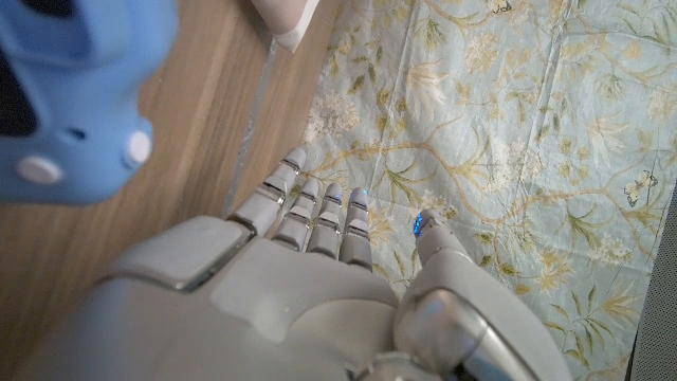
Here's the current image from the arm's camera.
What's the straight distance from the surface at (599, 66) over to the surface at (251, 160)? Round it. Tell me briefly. Around 30 inches, point to point.
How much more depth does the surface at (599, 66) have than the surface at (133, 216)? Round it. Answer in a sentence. The surface at (599, 66) sits 16 inches further back.
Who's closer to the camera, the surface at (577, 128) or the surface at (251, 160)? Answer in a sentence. It's the surface at (251, 160).
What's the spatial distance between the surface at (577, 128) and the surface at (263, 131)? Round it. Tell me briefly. Straight line: 27 inches.
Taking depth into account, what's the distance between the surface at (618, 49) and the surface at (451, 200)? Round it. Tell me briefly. About 19 inches, straight-line.
